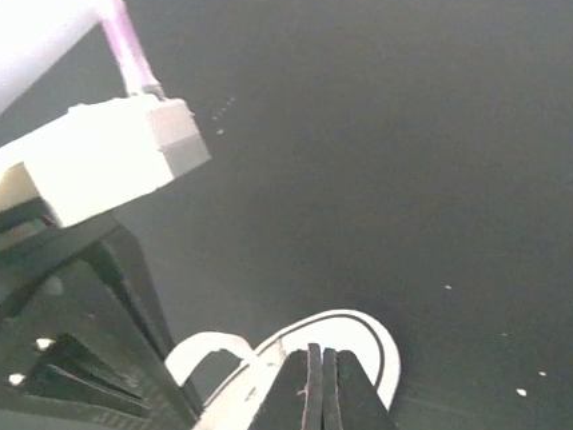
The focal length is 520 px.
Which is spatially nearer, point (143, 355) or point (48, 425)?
point (143, 355)

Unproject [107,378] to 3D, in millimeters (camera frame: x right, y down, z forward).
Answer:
(-71, 65, 213)

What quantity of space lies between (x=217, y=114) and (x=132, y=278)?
33.3cm

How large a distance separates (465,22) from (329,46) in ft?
0.441

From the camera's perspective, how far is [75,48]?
64.6 cm

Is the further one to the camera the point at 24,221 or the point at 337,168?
the point at 337,168

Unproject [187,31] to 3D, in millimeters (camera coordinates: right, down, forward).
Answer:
(-114, -213, 601)

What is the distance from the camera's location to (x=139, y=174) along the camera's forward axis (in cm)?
15.5

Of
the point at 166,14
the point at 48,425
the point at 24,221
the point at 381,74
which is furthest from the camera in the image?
the point at 166,14

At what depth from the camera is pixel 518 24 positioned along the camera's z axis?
469mm

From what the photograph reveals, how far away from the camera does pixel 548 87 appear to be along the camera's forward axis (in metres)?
0.425

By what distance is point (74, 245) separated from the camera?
19.0cm

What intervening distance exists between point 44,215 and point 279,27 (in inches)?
16.86

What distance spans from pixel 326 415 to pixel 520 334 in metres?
0.300

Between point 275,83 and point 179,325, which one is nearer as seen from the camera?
point 179,325

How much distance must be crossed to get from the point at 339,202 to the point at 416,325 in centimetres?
11.8

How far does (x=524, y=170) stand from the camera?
1.288ft

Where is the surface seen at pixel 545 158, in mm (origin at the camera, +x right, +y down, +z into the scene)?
(200, -44, 392)

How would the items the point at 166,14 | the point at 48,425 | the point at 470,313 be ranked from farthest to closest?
1. the point at 166,14
2. the point at 48,425
3. the point at 470,313

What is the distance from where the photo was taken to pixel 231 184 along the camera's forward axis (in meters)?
0.464

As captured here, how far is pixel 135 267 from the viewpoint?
0.689 feet

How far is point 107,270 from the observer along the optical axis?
0.666ft

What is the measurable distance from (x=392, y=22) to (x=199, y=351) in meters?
0.419
